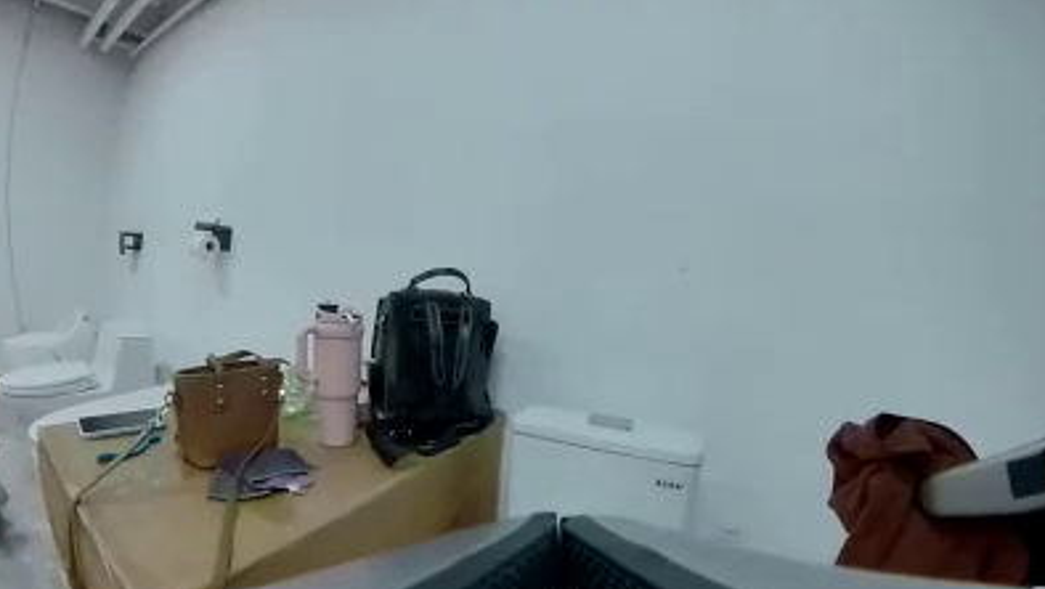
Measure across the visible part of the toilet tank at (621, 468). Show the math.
Real size ≈ 36.3 cm
Endpoints: (503, 458), (696, 475)
Size in the image = √((696 − 503)² + (475 − 458)²) = 194 px
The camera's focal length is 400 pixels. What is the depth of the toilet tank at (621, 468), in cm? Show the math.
Distance from the camera = focal length × real size / size in the image = 400 × 36.3 / 194 = 74.8 cm
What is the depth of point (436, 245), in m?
1.026
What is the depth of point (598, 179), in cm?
90.3
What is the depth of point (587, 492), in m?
0.711
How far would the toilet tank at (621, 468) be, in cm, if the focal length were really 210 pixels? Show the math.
Distance from the camera = focal length × real size / size in the image = 210 × 36.3 / 194 = 39.3 cm
